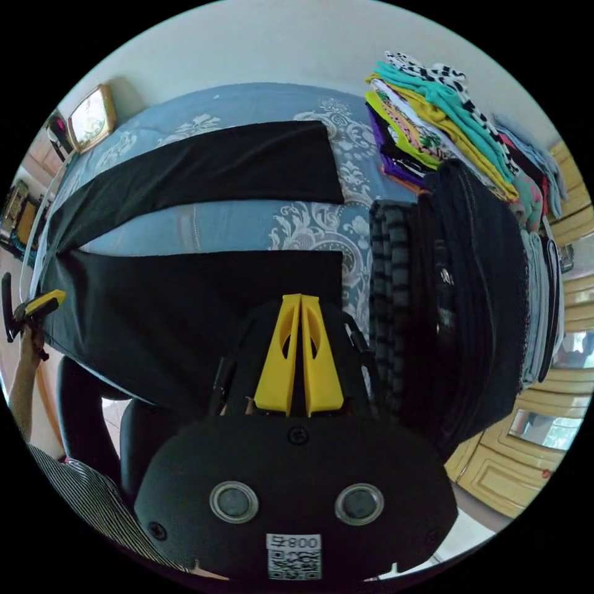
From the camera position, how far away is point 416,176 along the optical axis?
307mm

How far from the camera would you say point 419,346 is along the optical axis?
7.92 inches

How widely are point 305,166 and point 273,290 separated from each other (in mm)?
301

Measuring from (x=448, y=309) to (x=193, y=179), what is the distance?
53.5 centimetres

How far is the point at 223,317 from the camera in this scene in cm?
27.9

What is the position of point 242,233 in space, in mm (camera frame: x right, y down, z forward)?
(-108, -131, 309)

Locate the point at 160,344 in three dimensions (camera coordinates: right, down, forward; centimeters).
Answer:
(-26.0, 7.9, 26.1)

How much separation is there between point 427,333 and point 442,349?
34mm

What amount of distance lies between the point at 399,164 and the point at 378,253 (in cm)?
27.3

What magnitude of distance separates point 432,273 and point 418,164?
341mm

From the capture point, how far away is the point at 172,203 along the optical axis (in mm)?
294

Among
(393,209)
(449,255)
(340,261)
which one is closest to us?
(449,255)

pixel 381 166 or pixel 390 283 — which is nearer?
pixel 390 283

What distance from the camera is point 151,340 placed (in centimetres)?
25.8

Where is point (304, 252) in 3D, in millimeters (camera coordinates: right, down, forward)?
(10, -92, 312)

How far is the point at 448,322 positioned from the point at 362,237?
238 millimetres

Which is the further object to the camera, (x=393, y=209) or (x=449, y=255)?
(x=393, y=209)

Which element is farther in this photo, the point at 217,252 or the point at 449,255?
the point at 217,252

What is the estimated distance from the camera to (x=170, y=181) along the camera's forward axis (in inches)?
11.57

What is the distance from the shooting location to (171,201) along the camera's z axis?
0.964ft

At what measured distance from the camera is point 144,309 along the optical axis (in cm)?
26.4

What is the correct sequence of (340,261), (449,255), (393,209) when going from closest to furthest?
(449,255) → (393,209) → (340,261)

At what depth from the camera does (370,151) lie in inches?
14.48
